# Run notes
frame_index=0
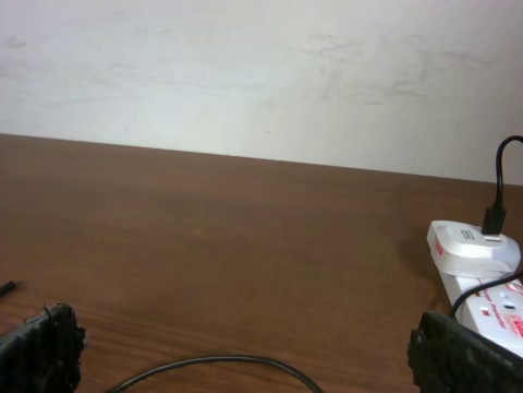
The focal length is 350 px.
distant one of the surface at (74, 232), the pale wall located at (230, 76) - The pale wall located at (230, 76)
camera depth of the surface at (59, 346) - 8.4 centimeters
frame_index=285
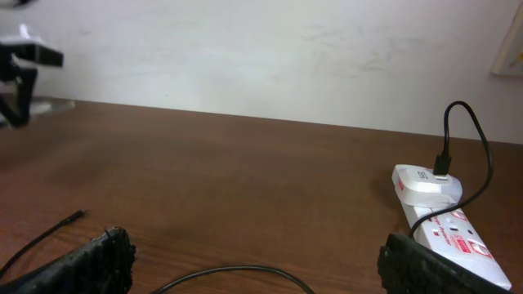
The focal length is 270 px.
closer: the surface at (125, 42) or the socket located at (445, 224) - The socket located at (445, 224)
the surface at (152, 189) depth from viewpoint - 39.5 centimeters
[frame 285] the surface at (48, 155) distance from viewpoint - 46.6 centimeters
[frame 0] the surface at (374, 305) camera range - 34.3 centimeters
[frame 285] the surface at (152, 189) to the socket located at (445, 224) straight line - 38.9 centimeters
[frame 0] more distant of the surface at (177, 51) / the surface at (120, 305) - The surface at (177, 51)
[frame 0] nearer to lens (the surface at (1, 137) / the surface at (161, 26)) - The surface at (161, 26)
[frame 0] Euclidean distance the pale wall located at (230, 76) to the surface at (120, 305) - 40.1 centimeters
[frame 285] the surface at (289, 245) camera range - 31.1 centimeters
